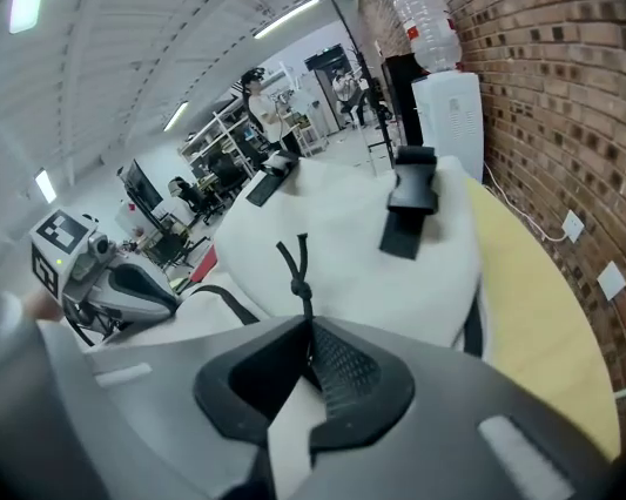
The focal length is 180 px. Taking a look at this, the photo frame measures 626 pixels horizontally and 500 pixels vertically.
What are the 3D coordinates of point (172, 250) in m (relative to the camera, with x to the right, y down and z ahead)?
(-2.647, 0.069, 2.823)

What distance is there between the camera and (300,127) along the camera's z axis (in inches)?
126.78

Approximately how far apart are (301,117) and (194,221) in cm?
374.8

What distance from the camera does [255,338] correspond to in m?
0.07

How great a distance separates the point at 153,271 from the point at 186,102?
15.395 ft

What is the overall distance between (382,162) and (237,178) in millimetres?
2824

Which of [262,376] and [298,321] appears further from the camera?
[298,321]

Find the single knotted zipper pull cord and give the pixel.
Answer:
(300,270)

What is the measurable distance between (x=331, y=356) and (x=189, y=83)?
17.065 ft

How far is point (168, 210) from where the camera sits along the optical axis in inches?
140.94

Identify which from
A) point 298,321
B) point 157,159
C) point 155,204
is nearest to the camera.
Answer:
point 298,321

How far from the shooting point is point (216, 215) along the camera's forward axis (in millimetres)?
3774

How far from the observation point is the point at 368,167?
6.693 feet

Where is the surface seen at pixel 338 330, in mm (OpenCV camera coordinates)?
(12, 39, 83)

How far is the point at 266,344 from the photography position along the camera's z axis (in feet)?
0.23

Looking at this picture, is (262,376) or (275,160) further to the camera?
(275,160)

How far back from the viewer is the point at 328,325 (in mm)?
89

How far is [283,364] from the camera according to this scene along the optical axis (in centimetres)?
8.1
